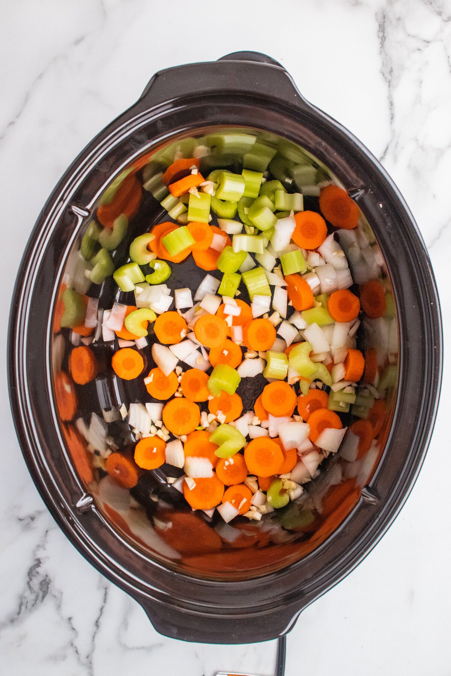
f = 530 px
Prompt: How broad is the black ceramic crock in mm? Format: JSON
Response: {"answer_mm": 283}

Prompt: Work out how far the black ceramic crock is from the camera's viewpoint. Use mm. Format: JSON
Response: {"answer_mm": 348}

